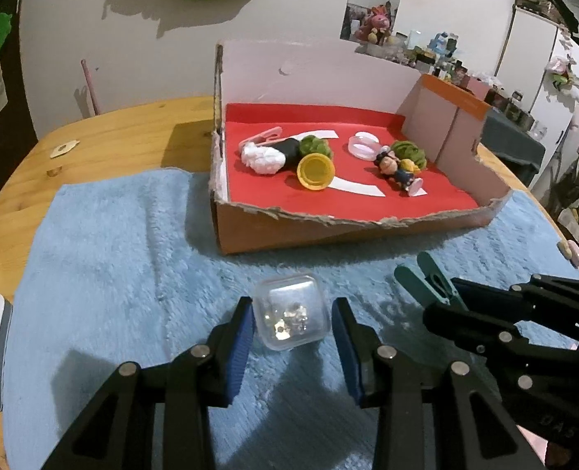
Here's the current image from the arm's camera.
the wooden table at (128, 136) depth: 27.1 cm
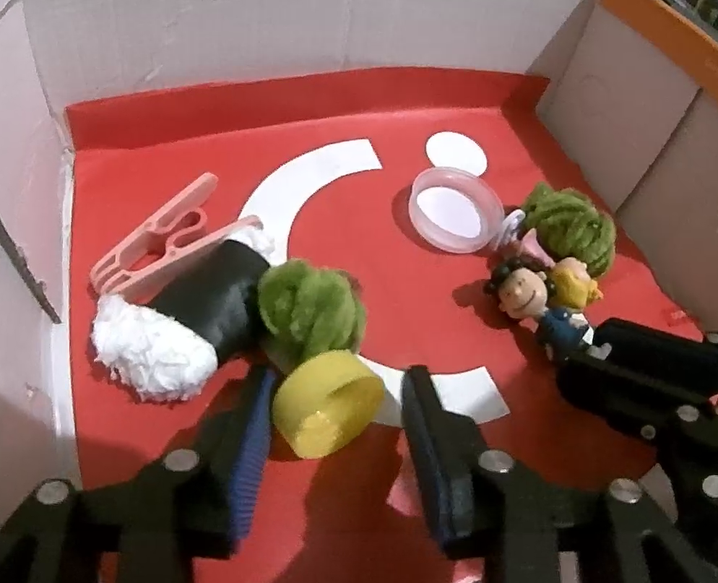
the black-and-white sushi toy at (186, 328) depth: 11.6 cm
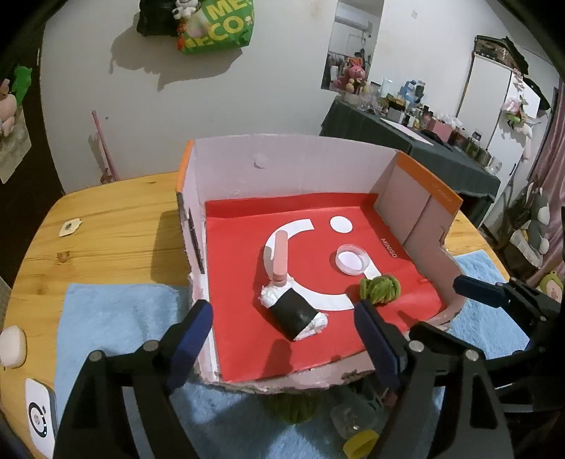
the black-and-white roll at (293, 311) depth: 17.5 cm
